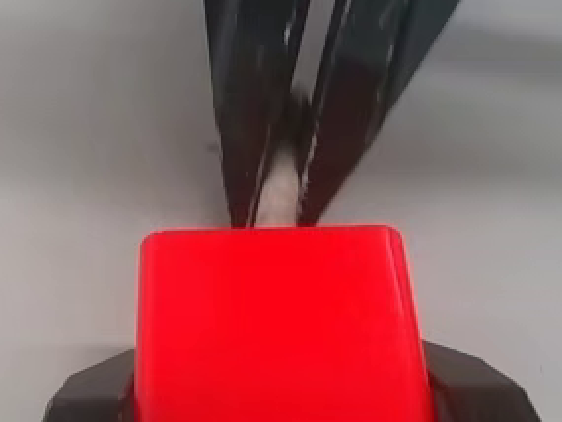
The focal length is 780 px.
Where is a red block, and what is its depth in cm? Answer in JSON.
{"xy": [282, 385], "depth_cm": 7.5}
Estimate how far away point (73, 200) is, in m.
0.115
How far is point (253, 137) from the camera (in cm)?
10.0
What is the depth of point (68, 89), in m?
0.126
